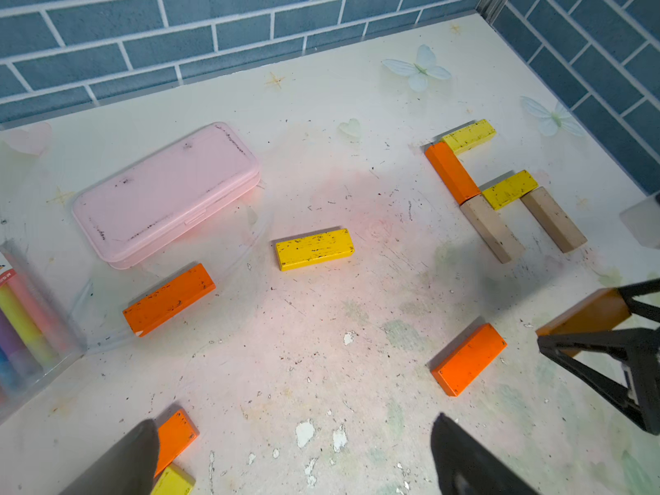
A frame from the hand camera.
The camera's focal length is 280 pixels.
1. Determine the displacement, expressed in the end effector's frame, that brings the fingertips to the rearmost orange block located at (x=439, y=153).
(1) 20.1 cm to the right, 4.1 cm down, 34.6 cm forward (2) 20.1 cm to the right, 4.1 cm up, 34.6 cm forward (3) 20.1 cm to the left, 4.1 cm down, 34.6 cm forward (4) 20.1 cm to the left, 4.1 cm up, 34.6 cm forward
(2) 20.1 cm to the right, 4.1 cm up, 34.6 cm forward
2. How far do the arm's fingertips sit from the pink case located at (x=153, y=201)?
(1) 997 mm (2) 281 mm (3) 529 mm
(2) 281 mm
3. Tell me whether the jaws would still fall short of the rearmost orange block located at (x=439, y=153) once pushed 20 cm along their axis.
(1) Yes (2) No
(1) Yes
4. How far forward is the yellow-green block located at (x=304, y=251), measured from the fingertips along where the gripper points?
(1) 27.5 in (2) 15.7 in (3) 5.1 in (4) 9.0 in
(4) 9.0 in
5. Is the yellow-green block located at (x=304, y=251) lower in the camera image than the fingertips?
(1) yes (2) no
(2) no
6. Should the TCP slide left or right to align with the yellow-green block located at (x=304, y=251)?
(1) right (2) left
(1) right
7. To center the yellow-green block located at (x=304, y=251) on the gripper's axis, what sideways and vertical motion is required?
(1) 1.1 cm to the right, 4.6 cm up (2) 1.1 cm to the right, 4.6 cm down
(2) 1.1 cm to the right, 4.6 cm down
